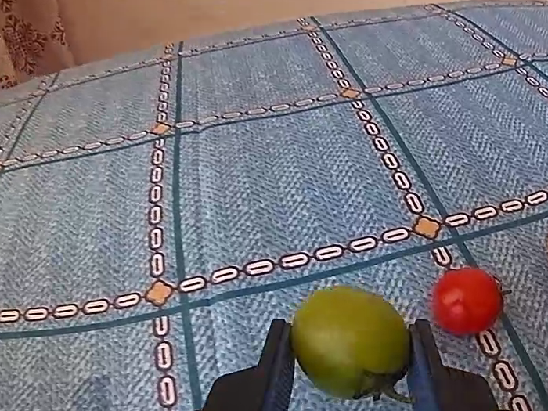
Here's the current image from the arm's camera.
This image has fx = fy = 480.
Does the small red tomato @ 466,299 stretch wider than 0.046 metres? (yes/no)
No
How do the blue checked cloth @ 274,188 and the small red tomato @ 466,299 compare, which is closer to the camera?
small red tomato
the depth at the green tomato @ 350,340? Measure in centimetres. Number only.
10.8
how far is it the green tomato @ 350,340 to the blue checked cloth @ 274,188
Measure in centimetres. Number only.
14.7
